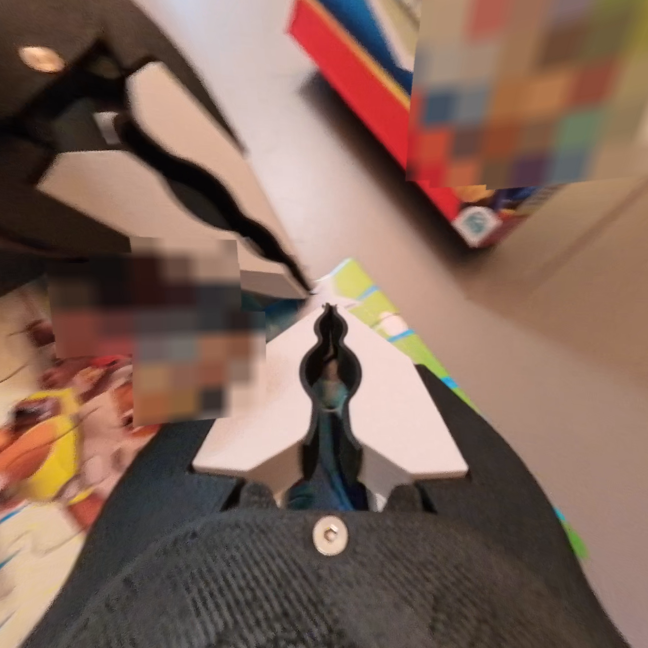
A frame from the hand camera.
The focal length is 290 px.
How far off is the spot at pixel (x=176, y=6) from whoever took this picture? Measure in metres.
The depth is 0.232 m.
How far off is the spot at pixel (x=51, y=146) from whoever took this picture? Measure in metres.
The depth is 0.089 m.
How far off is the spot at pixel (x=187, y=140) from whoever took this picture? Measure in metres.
The depth is 0.112 m.
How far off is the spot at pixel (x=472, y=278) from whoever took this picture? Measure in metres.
The depth is 0.161 m.
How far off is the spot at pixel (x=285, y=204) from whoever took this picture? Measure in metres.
The depth is 0.179 m.
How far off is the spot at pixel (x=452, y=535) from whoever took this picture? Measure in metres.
The depth is 0.048 m.
